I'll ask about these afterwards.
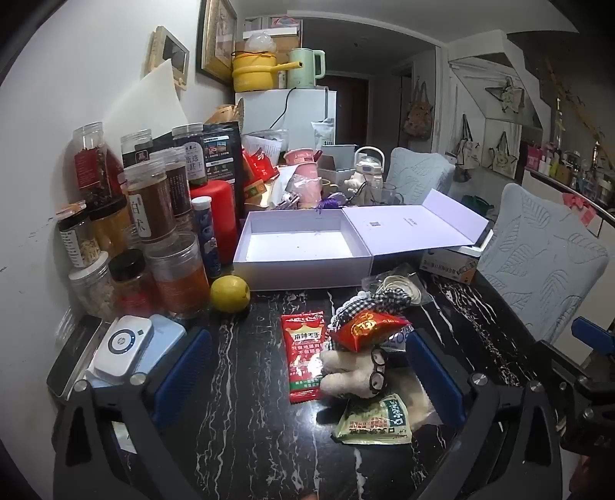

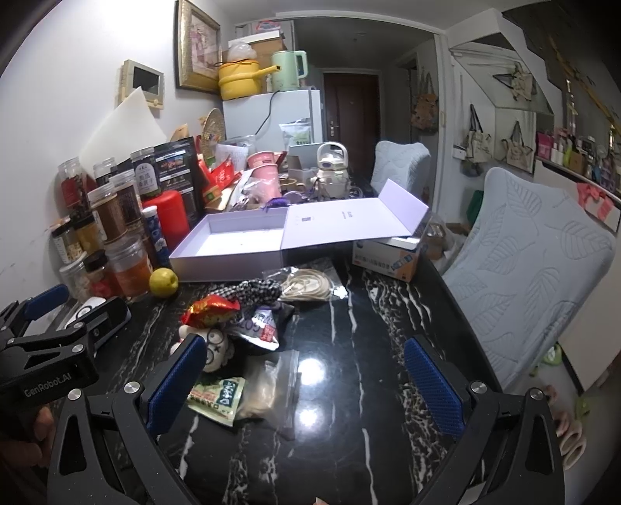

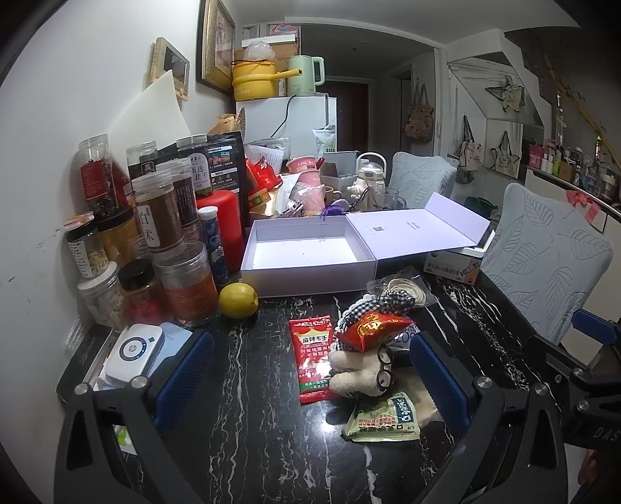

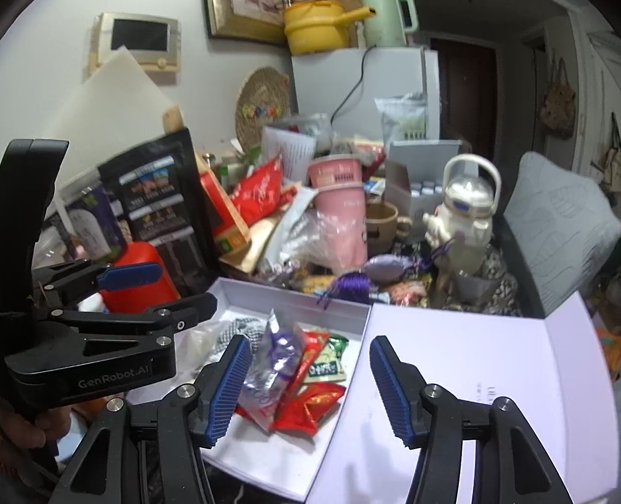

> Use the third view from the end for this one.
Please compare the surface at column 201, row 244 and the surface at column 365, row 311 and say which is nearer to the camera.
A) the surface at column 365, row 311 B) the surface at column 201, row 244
A
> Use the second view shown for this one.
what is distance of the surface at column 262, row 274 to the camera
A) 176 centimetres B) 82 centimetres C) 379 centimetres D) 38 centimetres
D
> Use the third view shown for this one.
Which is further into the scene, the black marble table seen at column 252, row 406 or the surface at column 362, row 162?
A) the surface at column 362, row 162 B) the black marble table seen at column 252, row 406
A
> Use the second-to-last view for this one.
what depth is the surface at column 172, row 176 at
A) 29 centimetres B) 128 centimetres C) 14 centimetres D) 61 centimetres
A
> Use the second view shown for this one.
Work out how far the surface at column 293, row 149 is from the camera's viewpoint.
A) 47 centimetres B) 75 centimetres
B
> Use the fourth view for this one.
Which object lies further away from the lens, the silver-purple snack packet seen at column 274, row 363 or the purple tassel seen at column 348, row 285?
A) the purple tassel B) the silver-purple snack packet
A
